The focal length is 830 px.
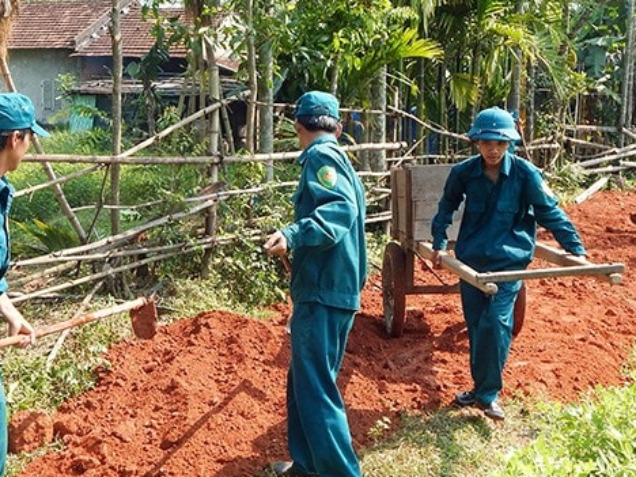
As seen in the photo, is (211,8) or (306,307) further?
(211,8)

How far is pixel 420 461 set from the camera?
14.3 feet

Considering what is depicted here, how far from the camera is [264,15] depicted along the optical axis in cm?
683

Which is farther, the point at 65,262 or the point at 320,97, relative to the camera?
the point at 65,262

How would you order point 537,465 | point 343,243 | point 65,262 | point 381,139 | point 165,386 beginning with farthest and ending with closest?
point 381,139 → point 65,262 → point 165,386 → point 343,243 → point 537,465

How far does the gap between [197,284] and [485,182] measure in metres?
2.65

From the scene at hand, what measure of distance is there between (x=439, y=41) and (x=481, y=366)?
737 cm

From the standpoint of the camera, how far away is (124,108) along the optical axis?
19.2m

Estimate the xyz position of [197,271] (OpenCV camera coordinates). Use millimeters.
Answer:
(-961, 260, 6725)

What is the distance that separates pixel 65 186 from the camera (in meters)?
13.0

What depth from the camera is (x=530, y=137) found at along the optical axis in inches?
566

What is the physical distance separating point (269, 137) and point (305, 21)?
1038 mm

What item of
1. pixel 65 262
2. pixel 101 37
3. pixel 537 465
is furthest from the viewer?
pixel 101 37

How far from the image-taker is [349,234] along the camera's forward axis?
3.89 metres

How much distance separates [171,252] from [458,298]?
8.21 ft

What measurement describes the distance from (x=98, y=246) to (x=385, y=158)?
428cm

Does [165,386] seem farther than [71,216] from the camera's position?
No

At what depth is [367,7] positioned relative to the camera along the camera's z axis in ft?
24.0

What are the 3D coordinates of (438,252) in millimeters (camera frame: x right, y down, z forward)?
(718, 80, 4954)

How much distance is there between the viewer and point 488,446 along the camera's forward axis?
4.55 m

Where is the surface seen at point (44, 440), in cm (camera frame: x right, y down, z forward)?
(-143, 106, 444)

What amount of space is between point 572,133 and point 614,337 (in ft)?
35.7

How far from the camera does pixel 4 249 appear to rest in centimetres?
330
